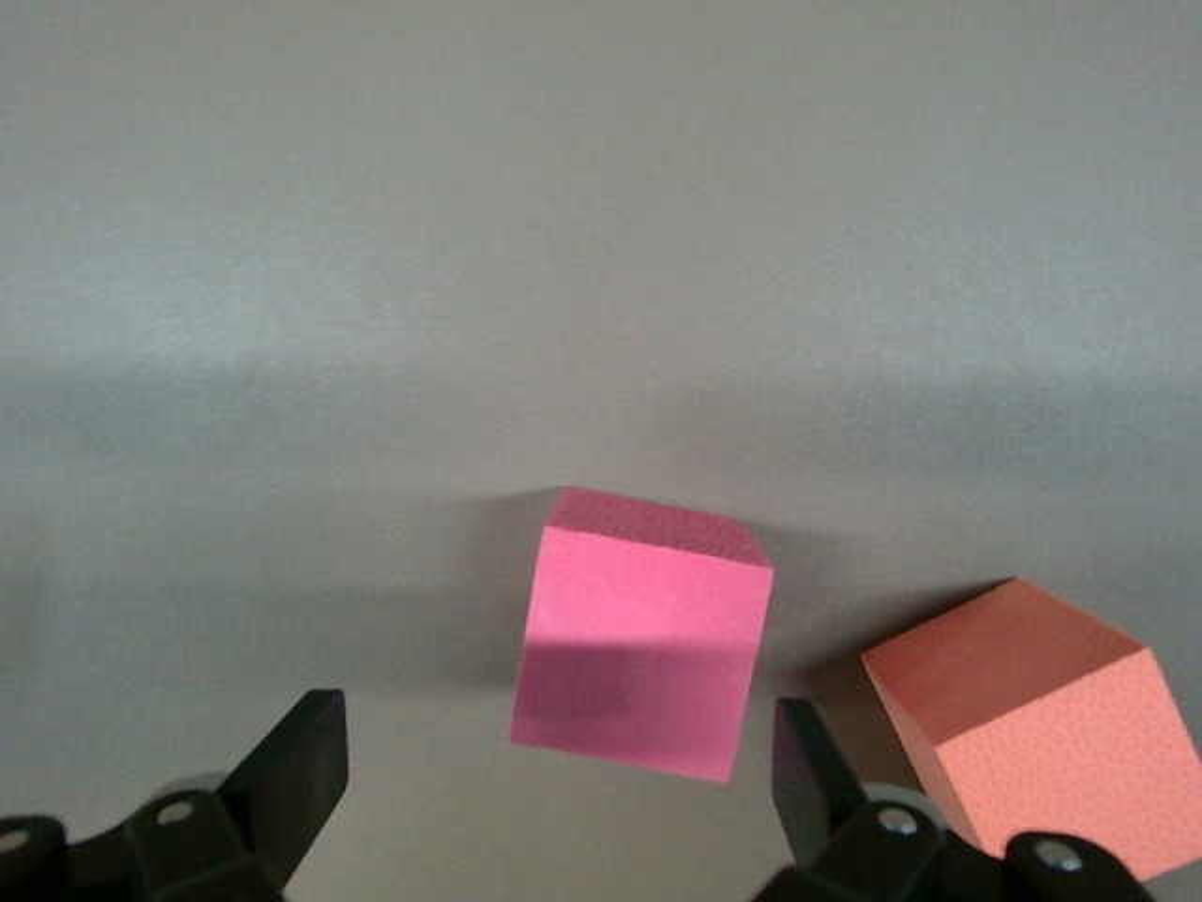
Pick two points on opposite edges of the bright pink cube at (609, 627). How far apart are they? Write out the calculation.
True size: about 6.0 cm
Endpoints: (527, 611), (756, 657)
Size in pixels = sqrt((756 - 527)^2 + (657 - 611)^2) = 234 px
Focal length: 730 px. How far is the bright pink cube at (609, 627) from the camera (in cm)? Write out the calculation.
Depth = focal length * true size / size in pixels = 730 * 6.0 / 234 = 18.7 cm
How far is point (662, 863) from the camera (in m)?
0.257
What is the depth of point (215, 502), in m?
0.244
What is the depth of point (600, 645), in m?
0.187
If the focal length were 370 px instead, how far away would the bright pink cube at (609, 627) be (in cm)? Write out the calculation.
Depth = focal length * true size / size in pixels = 370 * 6.0 / 234 = 9.5 cm
